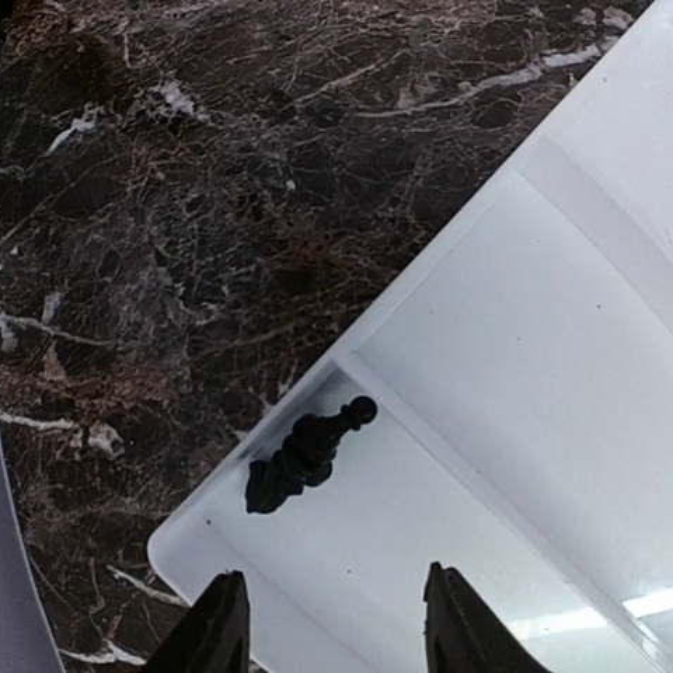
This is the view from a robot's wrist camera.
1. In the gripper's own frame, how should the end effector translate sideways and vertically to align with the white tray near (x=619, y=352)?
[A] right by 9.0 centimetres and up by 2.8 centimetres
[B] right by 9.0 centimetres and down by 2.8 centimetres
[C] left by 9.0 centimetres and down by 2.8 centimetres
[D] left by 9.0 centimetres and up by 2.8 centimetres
A
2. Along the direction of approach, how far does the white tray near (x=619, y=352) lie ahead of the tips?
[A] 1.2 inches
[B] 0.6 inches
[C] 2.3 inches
C
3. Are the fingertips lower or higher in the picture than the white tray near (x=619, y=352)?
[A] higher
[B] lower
B
